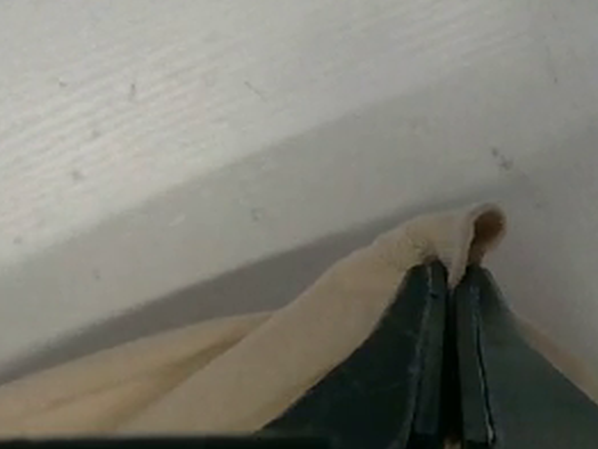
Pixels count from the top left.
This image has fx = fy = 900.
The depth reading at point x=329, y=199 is 236 millimetres.
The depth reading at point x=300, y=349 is 195 millimetres.
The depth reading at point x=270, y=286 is 246 millimetres.
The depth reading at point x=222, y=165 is 242 millimetres.
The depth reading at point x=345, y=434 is 83 millimetres.
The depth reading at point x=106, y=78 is 245 millimetres.
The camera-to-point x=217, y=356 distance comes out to 210 millimetres.
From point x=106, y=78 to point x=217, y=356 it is 83 millimetres.
